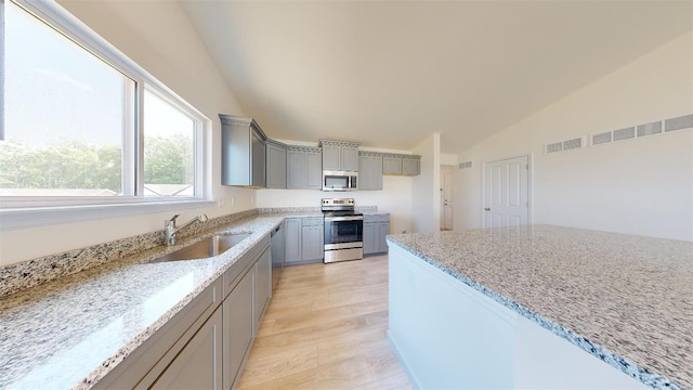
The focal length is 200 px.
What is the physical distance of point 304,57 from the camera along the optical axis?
2.12m

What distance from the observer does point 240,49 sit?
1.98 m

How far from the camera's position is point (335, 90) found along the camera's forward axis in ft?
8.66

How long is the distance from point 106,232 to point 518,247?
2.23 meters

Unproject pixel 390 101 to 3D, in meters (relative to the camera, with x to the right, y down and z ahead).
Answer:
(0.63, -1.35, 2.92)

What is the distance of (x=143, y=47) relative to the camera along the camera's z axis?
1.25 metres

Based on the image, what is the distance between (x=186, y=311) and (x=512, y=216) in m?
4.80

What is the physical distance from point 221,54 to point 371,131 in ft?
7.84

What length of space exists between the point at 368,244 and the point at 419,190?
5.39ft

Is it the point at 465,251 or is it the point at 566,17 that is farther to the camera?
the point at 566,17

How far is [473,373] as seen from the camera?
865mm

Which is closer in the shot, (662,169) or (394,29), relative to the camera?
(394,29)

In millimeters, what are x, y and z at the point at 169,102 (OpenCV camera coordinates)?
(-1414, -739, 1609)

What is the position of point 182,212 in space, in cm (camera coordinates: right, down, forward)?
(-133, 14, 163)

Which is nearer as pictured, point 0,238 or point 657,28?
point 0,238

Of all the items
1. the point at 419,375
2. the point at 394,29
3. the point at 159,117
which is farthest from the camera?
the point at 394,29

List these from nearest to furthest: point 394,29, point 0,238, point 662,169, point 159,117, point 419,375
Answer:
point 0,238, point 419,375, point 159,117, point 394,29, point 662,169

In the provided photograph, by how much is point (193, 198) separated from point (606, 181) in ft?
16.4

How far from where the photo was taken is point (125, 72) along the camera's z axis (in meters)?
1.19

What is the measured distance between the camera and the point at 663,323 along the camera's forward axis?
0.49 m

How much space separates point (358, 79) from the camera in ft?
8.19

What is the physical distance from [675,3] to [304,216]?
15.1ft

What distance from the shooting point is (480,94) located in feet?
9.51
